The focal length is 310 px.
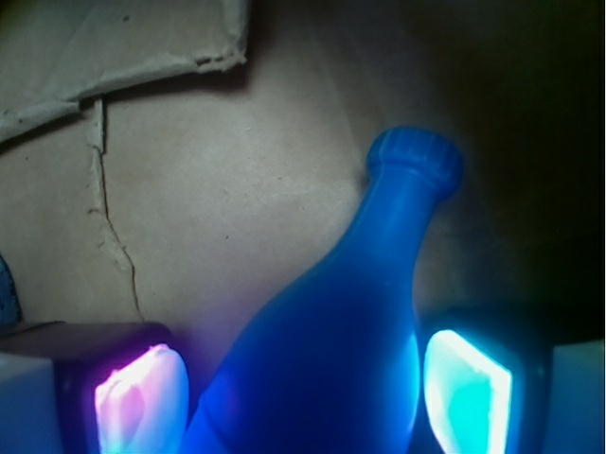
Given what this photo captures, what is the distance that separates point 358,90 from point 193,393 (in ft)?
0.26

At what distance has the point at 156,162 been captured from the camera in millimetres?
74

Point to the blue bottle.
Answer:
(332, 350)

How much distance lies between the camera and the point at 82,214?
0.07m

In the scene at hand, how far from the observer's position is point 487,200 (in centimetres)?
6.7

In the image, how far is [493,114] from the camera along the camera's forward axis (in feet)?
0.22

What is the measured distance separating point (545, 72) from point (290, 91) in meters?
0.06

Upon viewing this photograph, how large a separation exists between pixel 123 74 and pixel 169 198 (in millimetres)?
32

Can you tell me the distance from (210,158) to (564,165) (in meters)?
0.08

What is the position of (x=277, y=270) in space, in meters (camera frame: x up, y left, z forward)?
(-0.009, 0.002, 0.070)

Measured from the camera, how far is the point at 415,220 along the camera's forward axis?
0.212 feet

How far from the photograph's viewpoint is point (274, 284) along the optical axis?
7.0 centimetres

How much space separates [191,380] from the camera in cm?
7.0

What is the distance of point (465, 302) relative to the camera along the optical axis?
6.6 cm

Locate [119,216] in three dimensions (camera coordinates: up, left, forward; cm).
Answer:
(0.4, 4.0, 7.4)
